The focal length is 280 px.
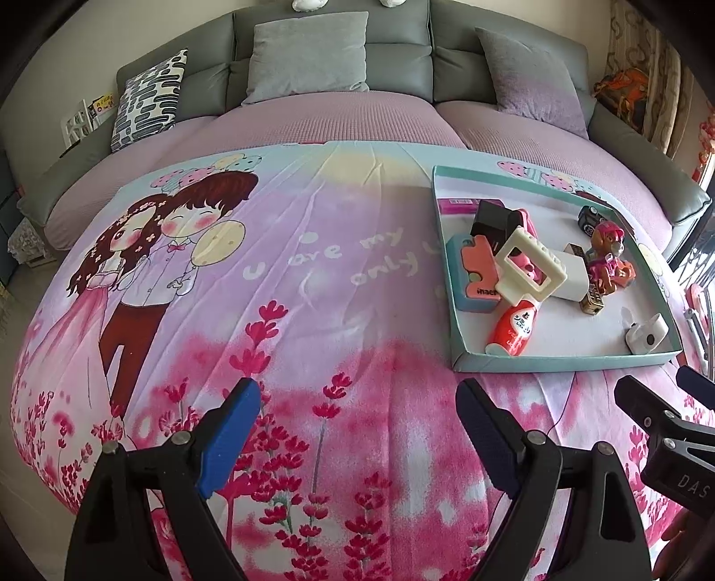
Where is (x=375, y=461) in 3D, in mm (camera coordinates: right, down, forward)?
(11, 90, 143)

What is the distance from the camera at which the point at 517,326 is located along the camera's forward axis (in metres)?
0.169

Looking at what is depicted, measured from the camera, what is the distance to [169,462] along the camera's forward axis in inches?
2.22

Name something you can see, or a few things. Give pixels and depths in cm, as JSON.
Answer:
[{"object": "printed cloth", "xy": [313, 277], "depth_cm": 22.7}]

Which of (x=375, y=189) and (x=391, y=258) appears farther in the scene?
(x=375, y=189)

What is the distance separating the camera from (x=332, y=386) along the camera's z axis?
0.172 m

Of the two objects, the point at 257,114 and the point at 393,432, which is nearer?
the point at 393,432

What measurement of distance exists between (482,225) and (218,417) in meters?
0.235

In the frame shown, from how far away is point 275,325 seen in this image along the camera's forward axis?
199 millimetres

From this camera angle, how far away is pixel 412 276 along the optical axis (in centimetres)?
22.5

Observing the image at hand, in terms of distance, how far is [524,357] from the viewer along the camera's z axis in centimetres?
15.0

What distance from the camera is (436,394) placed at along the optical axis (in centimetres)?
16.5

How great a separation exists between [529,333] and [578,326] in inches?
2.85

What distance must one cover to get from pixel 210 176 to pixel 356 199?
0.242 metres

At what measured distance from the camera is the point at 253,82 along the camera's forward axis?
0.613m

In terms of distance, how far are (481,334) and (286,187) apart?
27.0 cm

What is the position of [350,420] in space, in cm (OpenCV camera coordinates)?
(-0.4, 6.9, 15.9)

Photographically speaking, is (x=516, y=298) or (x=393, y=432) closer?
(x=393, y=432)
